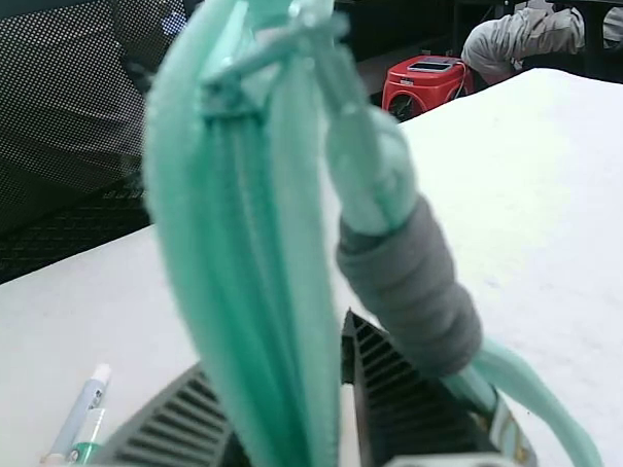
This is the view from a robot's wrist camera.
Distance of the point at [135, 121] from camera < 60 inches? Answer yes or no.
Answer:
Yes
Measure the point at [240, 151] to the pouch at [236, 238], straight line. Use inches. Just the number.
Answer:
0.5
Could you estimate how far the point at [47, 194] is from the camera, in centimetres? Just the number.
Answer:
68.0
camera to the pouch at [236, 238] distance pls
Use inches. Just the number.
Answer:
3.0
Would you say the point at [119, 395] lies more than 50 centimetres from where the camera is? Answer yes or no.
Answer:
No
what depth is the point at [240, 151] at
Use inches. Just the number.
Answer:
2.9
